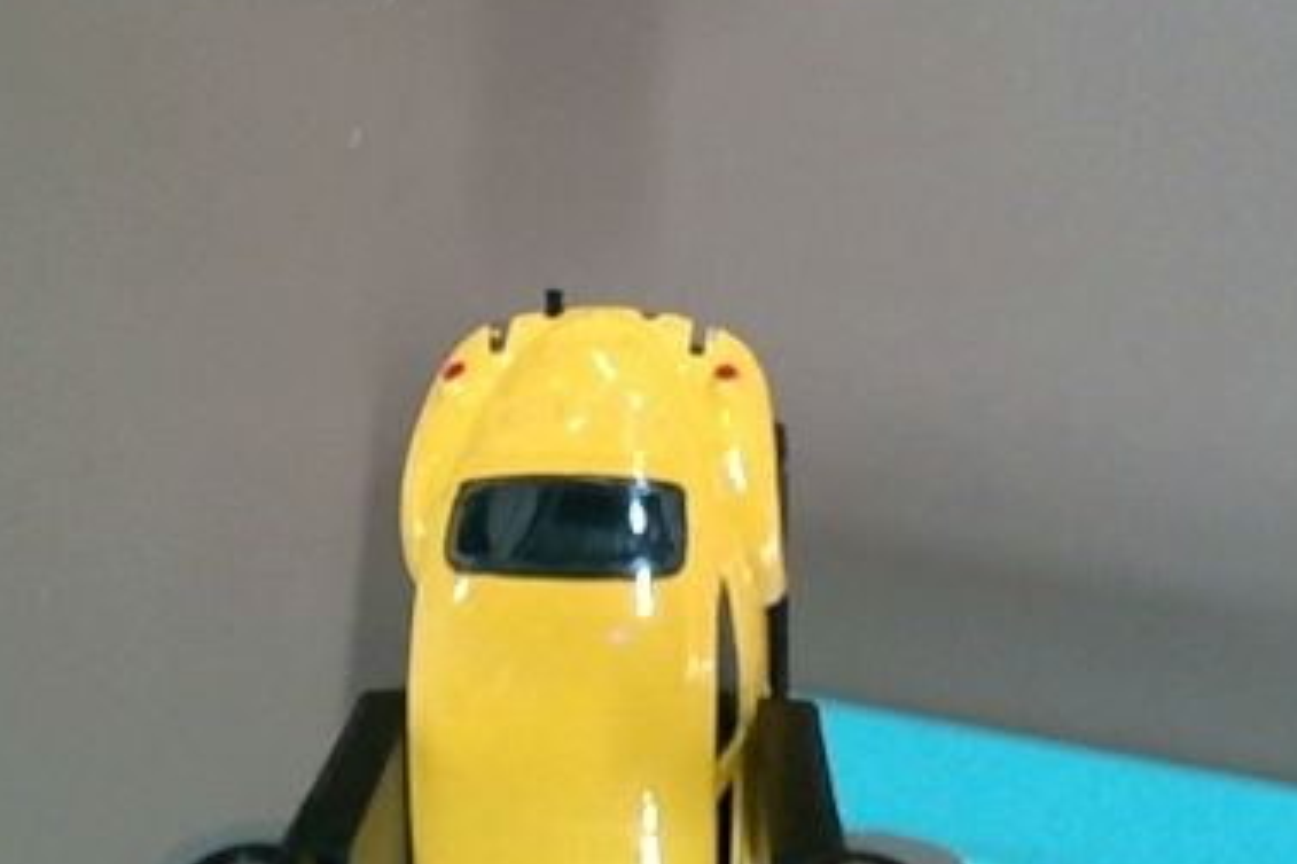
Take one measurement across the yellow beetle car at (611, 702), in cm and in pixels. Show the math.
Real size ≈ 3.8 cm
Opposite edges: (407, 702), (758, 702)
Apparent size = 758 − 407 = 351 px
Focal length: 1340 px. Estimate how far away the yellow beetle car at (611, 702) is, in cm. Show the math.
Distance from the camera = focal length × real size / apparent size = 1340 × 3.8 / 351 = 14.5 cm
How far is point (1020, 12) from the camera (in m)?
0.356
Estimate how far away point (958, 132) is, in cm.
36.1
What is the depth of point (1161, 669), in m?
0.366
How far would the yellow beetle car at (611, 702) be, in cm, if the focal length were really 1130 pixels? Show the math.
Distance from the camera = focal length × real size / apparent size = 1130 × 3.8 / 351 = 12.2 cm
